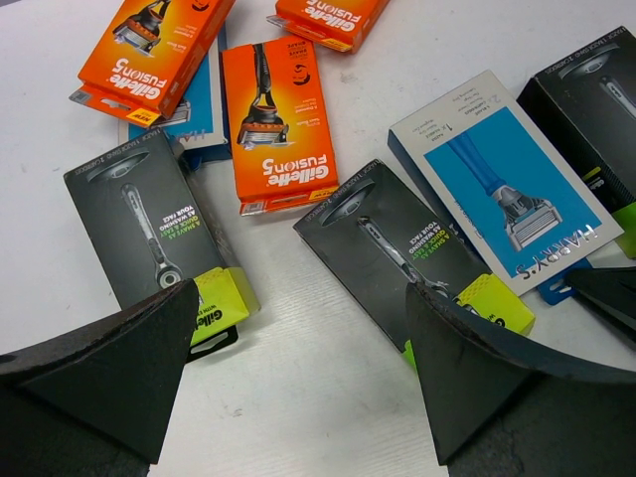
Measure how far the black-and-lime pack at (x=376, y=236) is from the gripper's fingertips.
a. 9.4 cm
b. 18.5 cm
b.
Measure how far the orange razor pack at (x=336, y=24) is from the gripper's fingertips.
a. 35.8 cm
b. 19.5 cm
a.
